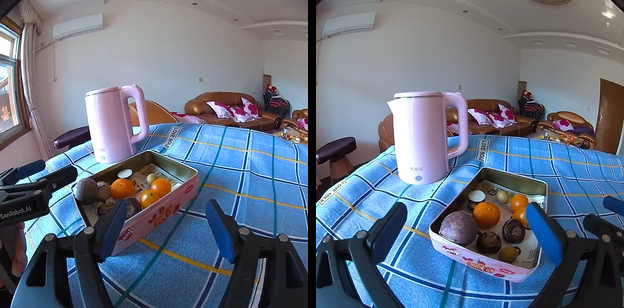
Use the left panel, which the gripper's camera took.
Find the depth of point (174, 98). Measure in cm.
Roughly 242.3 cm.
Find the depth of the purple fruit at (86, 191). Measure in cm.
Roughly 21.5 cm.
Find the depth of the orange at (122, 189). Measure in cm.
Roughly 24.5 cm.
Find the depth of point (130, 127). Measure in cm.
Roughly 42.0 cm.
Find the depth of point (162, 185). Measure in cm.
Roughly 23.4 cm.
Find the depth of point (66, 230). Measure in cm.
Roughly 19.4 cm.
